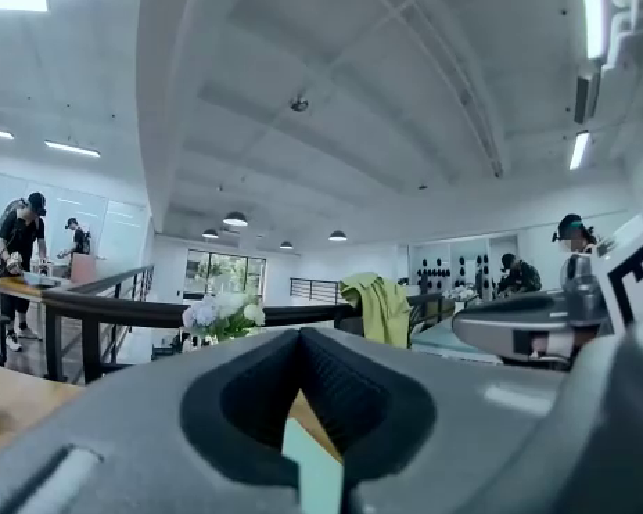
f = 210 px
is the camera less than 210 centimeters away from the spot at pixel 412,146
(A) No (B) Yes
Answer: (A) No
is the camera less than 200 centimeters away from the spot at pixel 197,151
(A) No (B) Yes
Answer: (A) No
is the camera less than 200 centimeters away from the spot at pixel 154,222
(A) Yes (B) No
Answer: (B) No
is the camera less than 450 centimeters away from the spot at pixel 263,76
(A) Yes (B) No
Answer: (A) Yes
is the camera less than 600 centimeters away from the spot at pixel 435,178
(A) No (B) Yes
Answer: (B) Yes
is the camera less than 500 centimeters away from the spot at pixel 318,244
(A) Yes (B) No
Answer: (B) No
